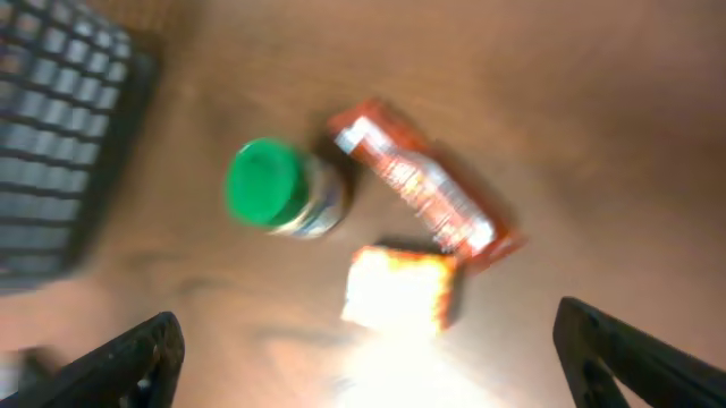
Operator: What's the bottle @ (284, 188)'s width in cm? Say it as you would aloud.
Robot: Seven centimetres
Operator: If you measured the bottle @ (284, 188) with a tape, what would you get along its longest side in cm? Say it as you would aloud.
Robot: Ten centimetres
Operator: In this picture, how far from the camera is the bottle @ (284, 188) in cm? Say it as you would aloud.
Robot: Twenty-six centimetres
